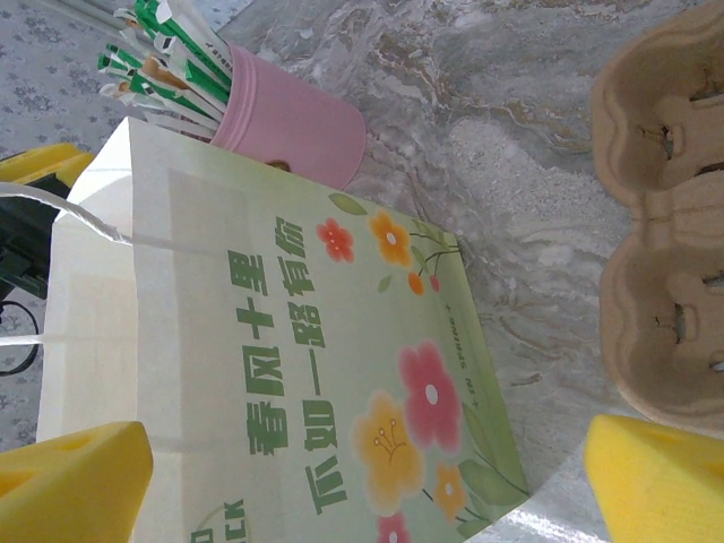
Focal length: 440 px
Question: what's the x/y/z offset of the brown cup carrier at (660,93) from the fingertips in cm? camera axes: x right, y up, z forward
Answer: (17.5, 14.1, 16.6)

